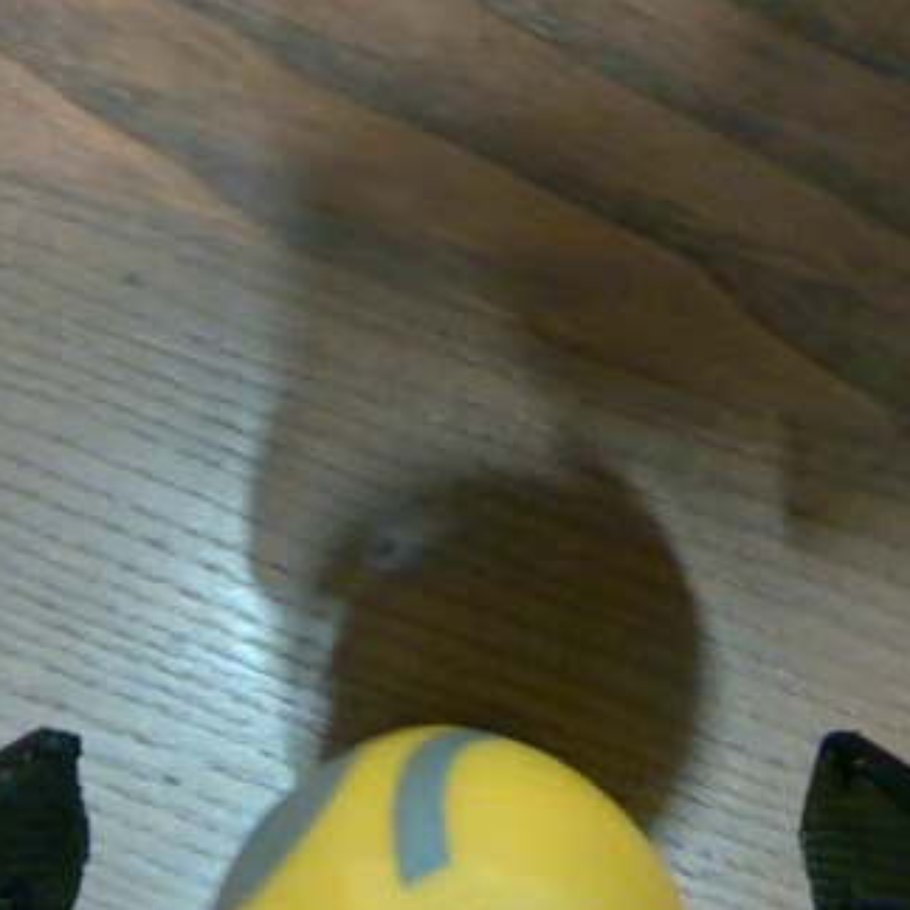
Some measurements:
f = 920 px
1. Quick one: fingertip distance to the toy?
0.7 cm
